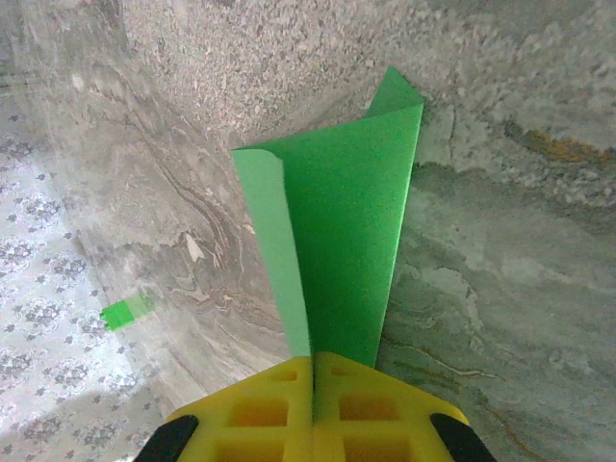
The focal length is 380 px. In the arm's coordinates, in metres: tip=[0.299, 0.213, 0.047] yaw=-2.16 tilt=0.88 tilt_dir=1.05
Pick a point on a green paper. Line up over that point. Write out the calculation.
Green paper: at (325, 190)
Going straight down, the gripper lands at: (391, 319)
Offset right in the image ≈ -0.018 m
Offset up in the image ≈ 0.038 m
Image right, in the arm's axes = (cos(yaw), sin(yaw)) = (cos(-2.16), sin(-2.16)) = (-0.556, -0.831)
Image up, in the arm's axes = (-sin(yaw), cos(yaw)) = (0.831, -0.556)
Move = offset right × image right + offset up × image up = -0.018 × (-0.556, -0.831) + 0.038 × (0.831, -0.556) = (0.042, -0.006) m
Target = tip + move = (0.299, 0.213) + (0.042, -0.006) = (0.341, 0.207) m
Length of the move = √(0.042² + (-0.006)²) = 0.042 m
Lined up already (within 0.02 m)? 0.042 ≥ 0.02, so no
